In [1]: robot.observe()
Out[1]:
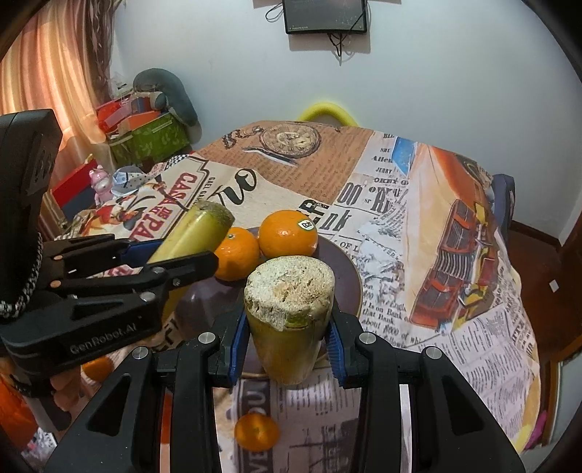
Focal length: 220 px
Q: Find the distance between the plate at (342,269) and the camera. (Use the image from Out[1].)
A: 23.4 centimetres
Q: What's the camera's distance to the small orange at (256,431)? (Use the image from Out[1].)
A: 11.8 centimetres
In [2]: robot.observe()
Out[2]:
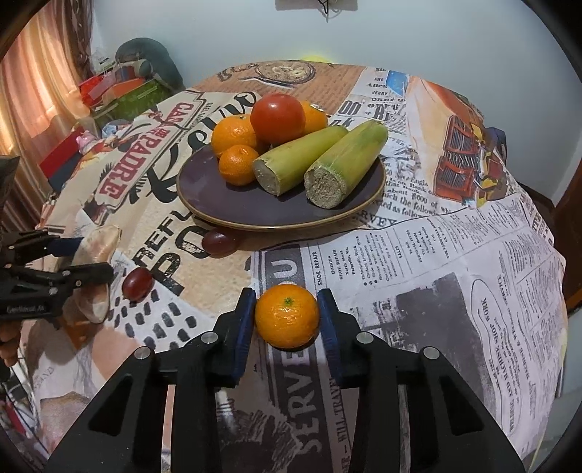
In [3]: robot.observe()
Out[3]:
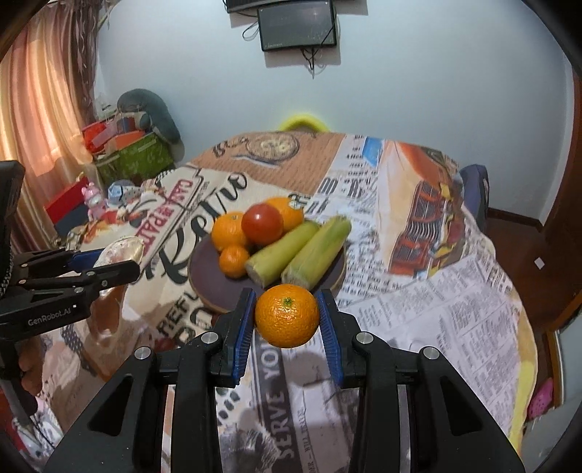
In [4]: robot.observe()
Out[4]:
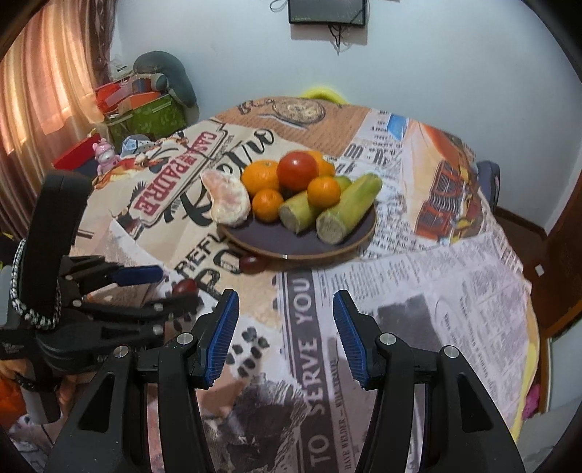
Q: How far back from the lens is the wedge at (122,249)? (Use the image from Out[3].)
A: 16.7 centimetres
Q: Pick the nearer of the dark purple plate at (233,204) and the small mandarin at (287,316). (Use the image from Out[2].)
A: The small mandarin
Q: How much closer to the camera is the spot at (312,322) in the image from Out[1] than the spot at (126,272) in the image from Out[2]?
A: 6.7 centimetres
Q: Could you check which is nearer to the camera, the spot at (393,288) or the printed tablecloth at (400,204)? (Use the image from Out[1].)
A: The spot at (393,288)
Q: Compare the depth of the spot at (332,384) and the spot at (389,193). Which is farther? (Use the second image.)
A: The spot at (389,193)
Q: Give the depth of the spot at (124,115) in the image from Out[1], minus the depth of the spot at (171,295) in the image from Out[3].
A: 76.0 centimetres
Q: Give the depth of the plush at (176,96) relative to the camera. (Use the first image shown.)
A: 109.4 centimetres
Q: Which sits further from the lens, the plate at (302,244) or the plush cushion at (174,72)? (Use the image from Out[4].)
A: The plush cushion
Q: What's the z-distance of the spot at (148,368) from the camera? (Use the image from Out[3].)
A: 5.4 centimetres
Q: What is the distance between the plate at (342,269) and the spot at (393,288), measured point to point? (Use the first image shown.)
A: 5.9 centimetres
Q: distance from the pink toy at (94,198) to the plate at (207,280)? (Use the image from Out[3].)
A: 84.7 centimetres
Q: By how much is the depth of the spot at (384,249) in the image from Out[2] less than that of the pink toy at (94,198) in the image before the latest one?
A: 52.3 centimetres
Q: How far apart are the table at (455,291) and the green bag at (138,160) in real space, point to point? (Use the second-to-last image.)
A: 159.7 centimetres
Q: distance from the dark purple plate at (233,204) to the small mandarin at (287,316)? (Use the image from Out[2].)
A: 10.7 centimetres
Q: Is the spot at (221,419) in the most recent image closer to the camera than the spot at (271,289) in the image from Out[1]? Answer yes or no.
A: No
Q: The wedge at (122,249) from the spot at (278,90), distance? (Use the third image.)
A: 123.3 centimetres
